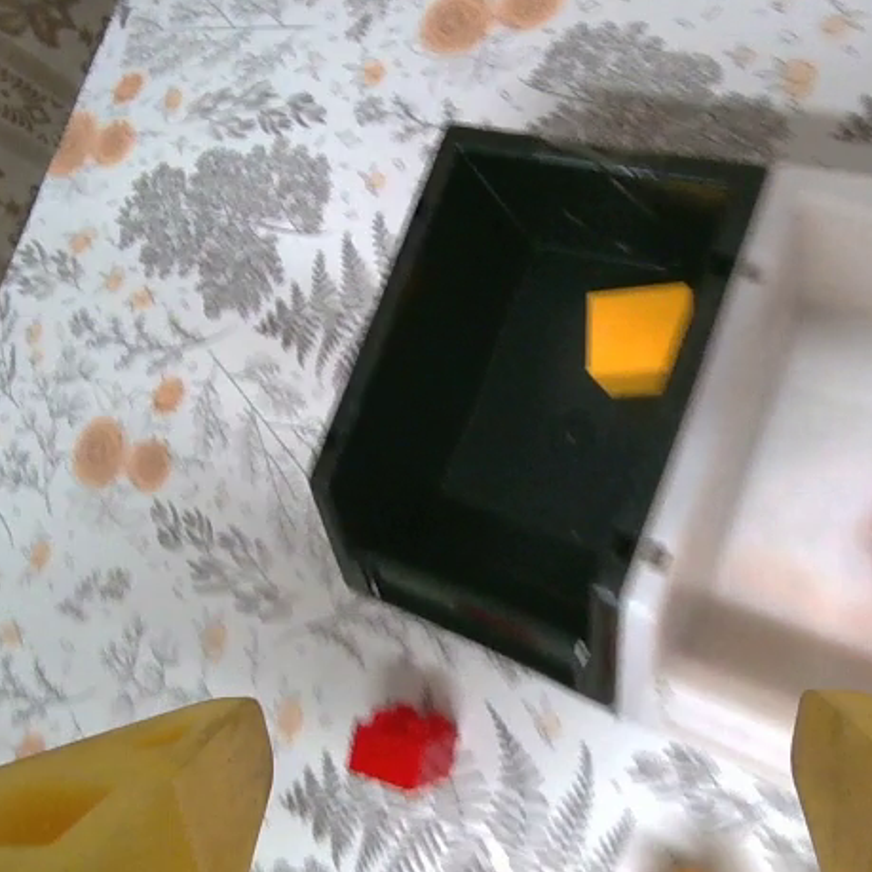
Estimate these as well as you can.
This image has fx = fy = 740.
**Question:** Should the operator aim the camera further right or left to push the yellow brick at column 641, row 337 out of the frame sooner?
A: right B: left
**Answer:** B: left

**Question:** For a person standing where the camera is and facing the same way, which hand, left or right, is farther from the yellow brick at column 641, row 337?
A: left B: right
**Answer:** A: left

